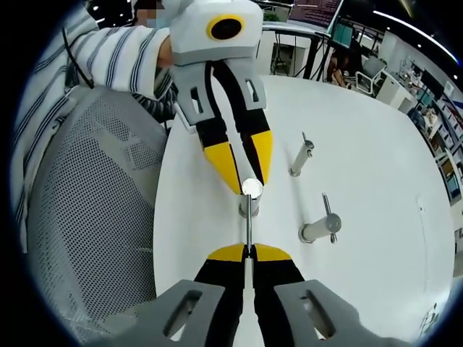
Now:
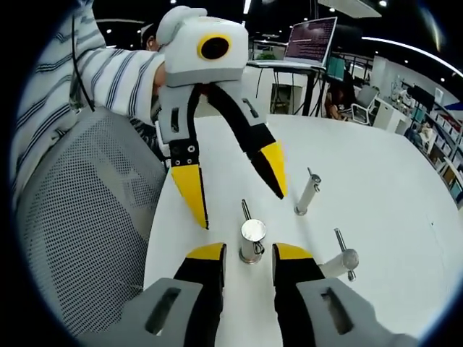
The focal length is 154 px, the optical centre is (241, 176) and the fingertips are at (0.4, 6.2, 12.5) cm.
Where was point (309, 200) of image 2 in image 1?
[302, 163]
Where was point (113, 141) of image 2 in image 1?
[112, 112]
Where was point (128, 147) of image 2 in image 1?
[127, 115]
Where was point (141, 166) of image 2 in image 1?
[141, 131]
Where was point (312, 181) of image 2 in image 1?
[306, 146]
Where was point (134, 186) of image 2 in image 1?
[135, 151]
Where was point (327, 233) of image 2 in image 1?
[316, 195]
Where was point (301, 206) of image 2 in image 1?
[295, 168]
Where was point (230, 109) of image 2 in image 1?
[232, 87]
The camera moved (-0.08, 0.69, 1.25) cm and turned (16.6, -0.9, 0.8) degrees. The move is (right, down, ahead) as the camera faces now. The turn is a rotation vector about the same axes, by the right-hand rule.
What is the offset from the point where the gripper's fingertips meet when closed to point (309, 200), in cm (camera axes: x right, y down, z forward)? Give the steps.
Same point in image 1: (302, 163)
Lens distortion: small
With the camera's turn undone = (302, 163) rotated by (-16.6, 0.9, -0.8) degrees = (306, 207)
Parallax in y = 207 - 200 = 7 px, too small to triangulate
Estimated depth ~ 17.1 cm
Right of the camera ~ 8.2 cm
Down from the camera ~ 2.9 cm
From the fingertips = (right, down, depth) - fingertips = (8.2, 2.9, 17.1) - (0.4, 6.2, 12.5) = (7.8, -3.3, 4.6) cm
Between the fingers? no
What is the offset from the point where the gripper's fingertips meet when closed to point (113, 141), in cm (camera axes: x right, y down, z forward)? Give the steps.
Same point in image 1: (112, 112)
Lens distortion: too large to triangulate
Estimated depth ~ 16.6 cm
Right of the camera ~ -19.2 cm
Down from the camera ~ -5.3 cm
From the fingertips = (right, down, depth) - fingertips = (-19.2, -5.3, 16.6) - (0.4, 6.2, 12.5) = (-19.6, -11.5, 4.1) cm
Between the fingers? no
